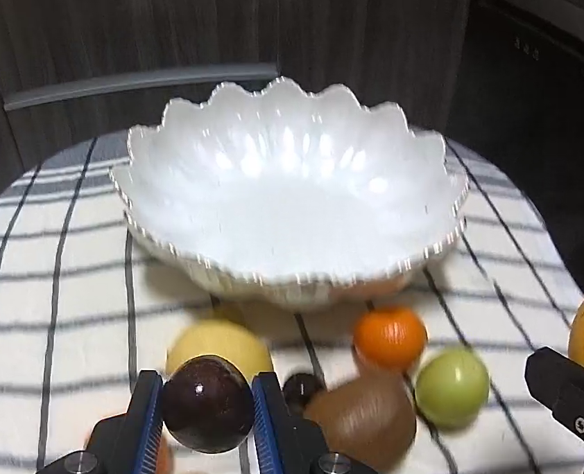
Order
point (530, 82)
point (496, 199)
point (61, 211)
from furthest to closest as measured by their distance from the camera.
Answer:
point (530, 82) → point (496, 199) → point (61, 211)

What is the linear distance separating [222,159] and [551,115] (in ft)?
1.865

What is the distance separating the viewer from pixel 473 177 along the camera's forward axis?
0.465 metres

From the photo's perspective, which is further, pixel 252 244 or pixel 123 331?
pixel 252 244

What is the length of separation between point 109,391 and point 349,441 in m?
0.153

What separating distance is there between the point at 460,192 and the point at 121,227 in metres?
0.290

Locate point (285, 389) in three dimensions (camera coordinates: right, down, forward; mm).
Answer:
(-2, 89, 240)

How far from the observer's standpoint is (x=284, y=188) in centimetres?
41.0

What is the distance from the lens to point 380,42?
854 millimetres

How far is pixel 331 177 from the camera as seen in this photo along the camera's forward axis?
42.6cm

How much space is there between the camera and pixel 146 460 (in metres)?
0.075

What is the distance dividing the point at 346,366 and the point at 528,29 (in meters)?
0.688

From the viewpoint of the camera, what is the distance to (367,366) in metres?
0.261

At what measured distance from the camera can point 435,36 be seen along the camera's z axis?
860 mm

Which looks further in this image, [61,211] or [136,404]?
[61,211]

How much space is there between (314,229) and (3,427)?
286 mm

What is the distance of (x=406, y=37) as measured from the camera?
2.801ft

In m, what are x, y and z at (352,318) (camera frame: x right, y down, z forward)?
(0.045, 0.058, 0.307)

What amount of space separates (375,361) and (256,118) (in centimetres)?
28.6

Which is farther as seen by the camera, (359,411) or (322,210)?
(322,210)

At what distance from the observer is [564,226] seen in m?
0.619

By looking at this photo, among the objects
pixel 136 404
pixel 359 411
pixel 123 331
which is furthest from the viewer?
pixel 123 331

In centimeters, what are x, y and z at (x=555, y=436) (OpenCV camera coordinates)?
(19.6, 13.1, 23.7)
